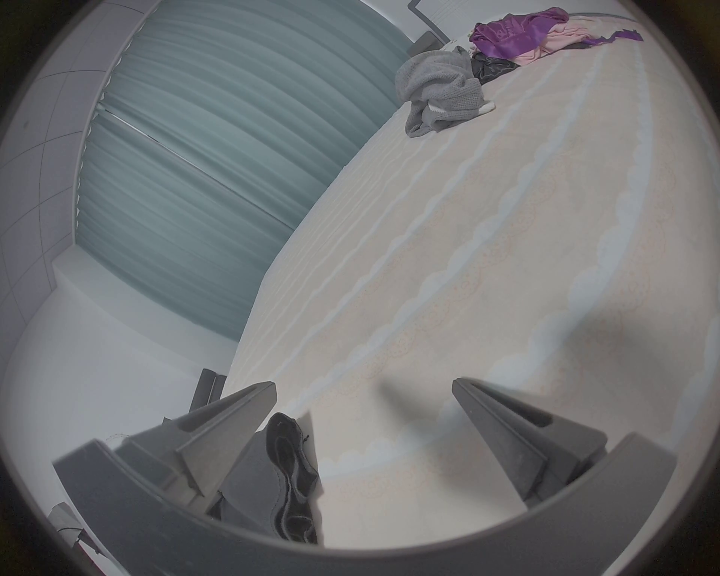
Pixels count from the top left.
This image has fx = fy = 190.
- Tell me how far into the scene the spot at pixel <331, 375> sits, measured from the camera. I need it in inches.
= 6.7
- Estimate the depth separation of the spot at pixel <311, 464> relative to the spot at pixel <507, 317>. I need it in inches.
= 1.8
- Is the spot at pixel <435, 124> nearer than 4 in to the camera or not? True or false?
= false
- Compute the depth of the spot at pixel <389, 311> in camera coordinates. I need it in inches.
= 6.1
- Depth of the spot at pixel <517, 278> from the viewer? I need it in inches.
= 3.4
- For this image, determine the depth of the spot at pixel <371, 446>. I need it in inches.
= 4.0
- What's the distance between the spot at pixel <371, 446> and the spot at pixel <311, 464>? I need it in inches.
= 3.0
